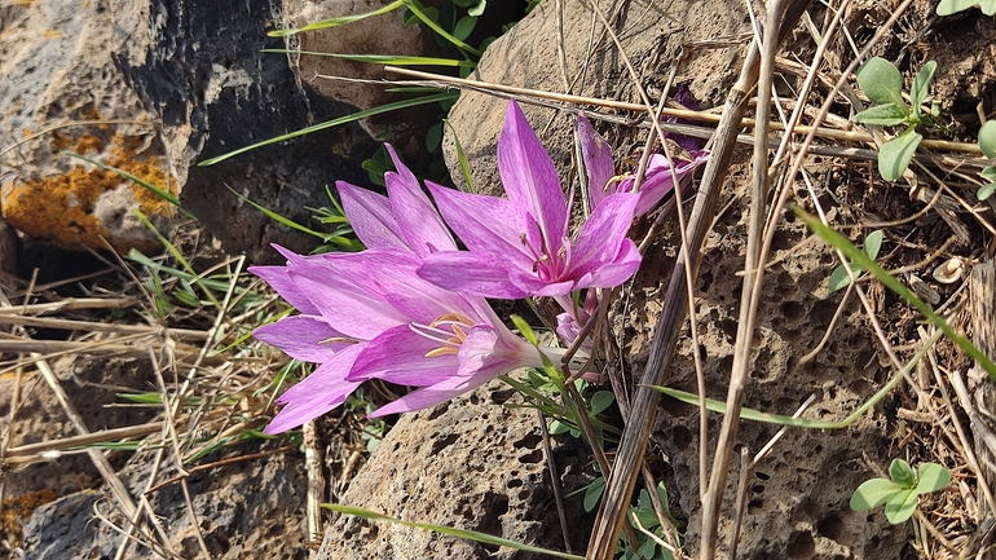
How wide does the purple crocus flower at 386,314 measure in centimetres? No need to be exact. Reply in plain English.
I'd put it at 7 centimeters.

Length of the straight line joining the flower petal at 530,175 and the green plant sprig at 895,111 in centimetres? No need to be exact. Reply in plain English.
~10 centimeters

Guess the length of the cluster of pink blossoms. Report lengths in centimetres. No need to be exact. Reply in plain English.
That's around 15 centimeters.

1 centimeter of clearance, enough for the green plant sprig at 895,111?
no

